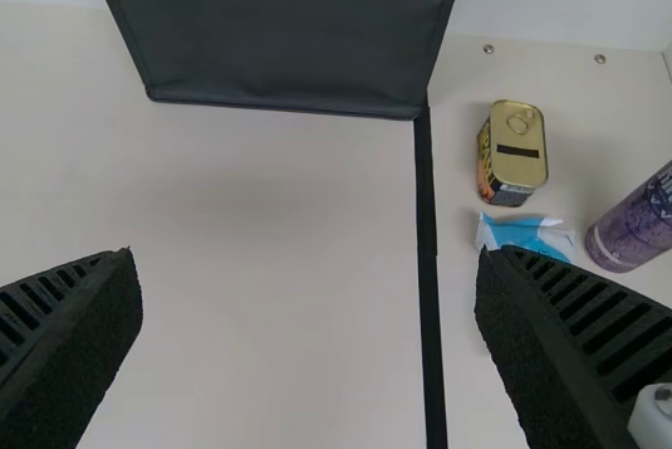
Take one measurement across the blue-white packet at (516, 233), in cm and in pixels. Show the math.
Real size ≈ 8.5 cm
Edges: (479, 228), (576, 242)
Apparent size = sqrt((576 - 479)^2 + (242 - 228)^2) = 98 px
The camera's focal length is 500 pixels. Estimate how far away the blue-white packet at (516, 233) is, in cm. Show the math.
Distance from the camera = focal length * real size / apparent size = 500 * 8.5 / 98 = 43.4 cm
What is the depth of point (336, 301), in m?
0.446
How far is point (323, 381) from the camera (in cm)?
41.5
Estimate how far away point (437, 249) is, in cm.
47.5
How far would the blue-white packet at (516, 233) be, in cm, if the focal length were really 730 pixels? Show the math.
Distance from the camera = focal length * real size / apparent size = 730 * 8.5 / 98 = 63.3 cm
